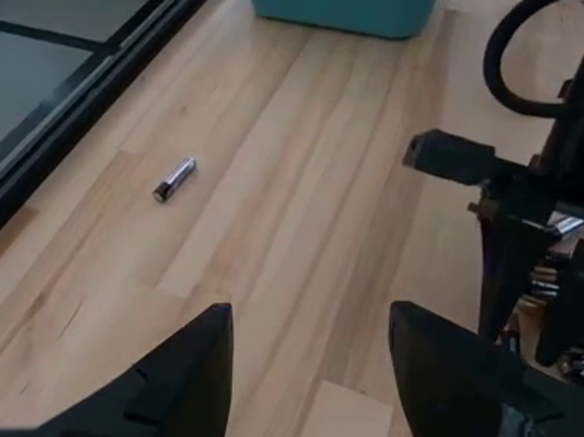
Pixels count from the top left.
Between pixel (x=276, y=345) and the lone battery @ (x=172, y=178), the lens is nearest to pixel (x=276, y=345).
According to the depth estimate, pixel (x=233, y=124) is 41 centimetres from the camera.
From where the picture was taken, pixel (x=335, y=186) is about 37 centimetres away.
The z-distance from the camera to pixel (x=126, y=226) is 34 centimetres.
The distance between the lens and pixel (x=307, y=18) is 49 centimetres.
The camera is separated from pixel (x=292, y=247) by 33 centimetres.
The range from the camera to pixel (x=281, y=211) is 35 centimetres.
